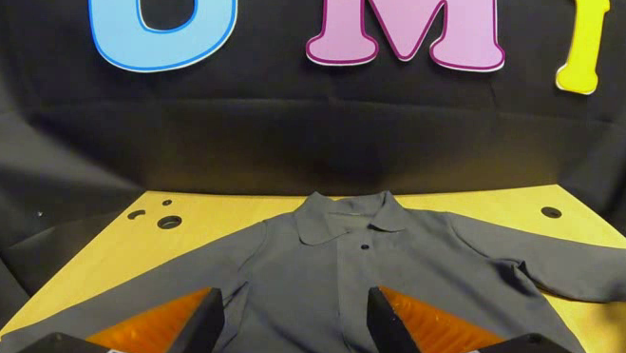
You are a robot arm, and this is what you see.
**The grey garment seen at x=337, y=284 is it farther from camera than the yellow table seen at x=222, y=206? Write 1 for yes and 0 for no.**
0

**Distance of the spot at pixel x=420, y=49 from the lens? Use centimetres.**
About 43.9 cm.

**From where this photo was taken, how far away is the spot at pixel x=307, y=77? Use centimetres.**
About 48.1 cm.

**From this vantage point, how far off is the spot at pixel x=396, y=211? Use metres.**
About 0.594 m.

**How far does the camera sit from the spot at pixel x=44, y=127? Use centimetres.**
About 51.8 cm.

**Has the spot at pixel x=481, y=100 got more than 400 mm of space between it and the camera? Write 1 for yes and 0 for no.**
1

